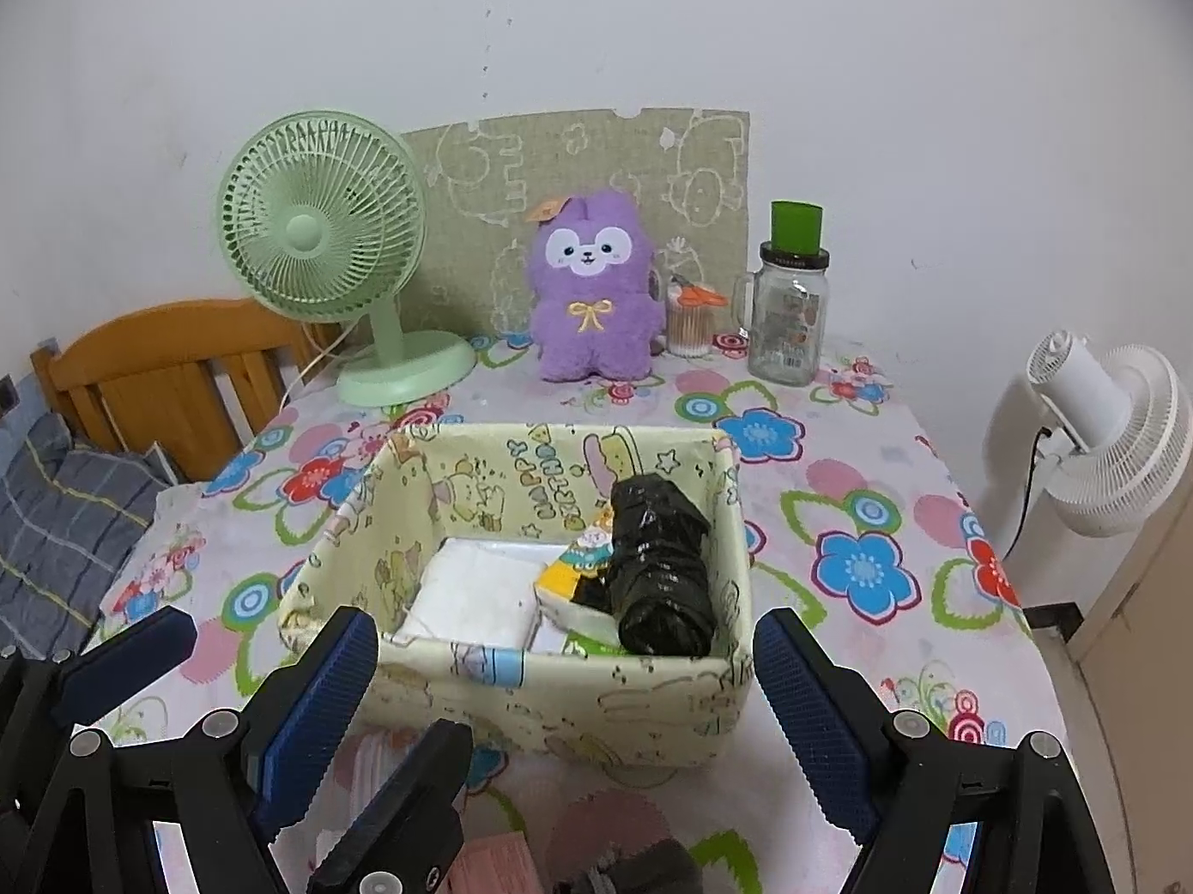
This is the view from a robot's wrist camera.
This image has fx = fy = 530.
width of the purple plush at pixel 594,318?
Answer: about 12.5 centimetres
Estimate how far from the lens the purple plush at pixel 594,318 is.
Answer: about 51.8 centimetres
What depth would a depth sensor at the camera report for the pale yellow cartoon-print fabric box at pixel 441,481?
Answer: about 32.8 centimetres
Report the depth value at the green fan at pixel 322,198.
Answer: about 38.2 centimetres
